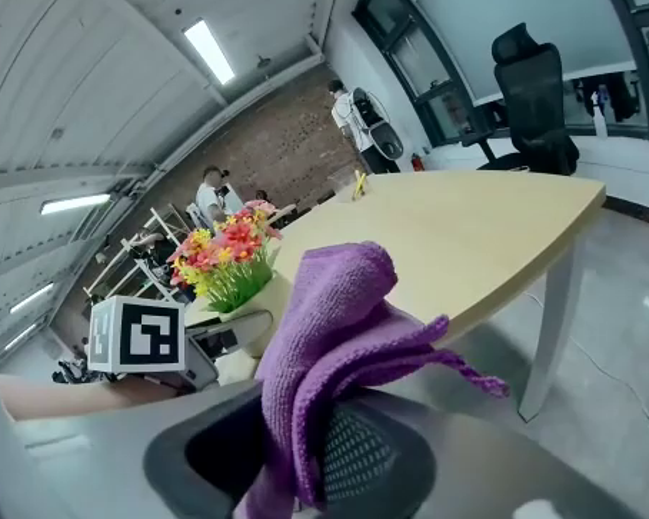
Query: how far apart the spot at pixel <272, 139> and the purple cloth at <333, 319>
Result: 4.21 m
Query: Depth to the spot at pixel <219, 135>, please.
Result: 3.40 m
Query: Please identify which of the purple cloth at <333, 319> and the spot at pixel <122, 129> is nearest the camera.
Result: the purple cloth at <333, 319>
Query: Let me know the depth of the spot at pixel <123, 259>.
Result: 3.36 m
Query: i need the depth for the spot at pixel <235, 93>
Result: 2.97 m
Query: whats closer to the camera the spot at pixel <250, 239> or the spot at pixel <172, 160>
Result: the spot at pixel <250, 239>
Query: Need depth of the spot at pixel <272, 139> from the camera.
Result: 3.56 m
